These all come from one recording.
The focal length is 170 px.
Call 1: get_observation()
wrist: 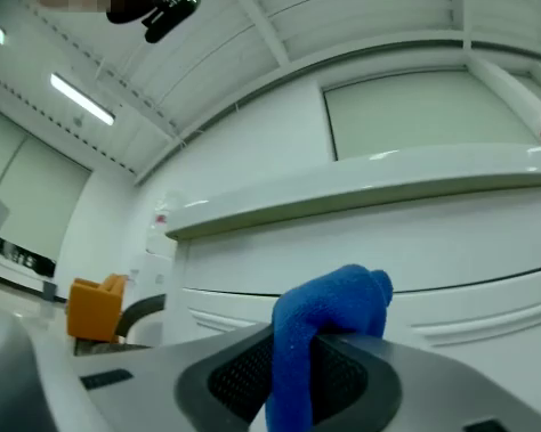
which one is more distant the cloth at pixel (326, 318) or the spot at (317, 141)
spot at (317, 141)

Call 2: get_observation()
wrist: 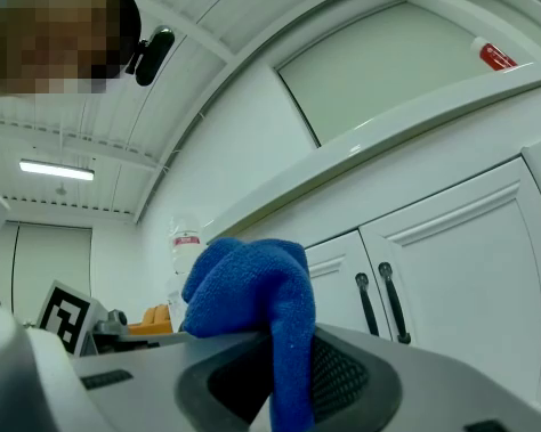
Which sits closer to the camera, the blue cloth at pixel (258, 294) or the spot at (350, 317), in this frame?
blue cloth at pixel (258, 294)

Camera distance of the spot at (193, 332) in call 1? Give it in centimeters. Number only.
22.2

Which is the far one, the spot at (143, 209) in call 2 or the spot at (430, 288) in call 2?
spot at (143, 209) in call 2

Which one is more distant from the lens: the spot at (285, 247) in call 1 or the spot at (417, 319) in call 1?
spot at (285, 247) in call 1

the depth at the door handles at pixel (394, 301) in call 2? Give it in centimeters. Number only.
17.7

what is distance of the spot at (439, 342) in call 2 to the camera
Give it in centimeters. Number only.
12.8

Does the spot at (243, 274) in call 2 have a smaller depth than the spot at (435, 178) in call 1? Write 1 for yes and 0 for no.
1

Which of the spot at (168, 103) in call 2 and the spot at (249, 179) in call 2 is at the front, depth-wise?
spot at (249, 179) in call 2

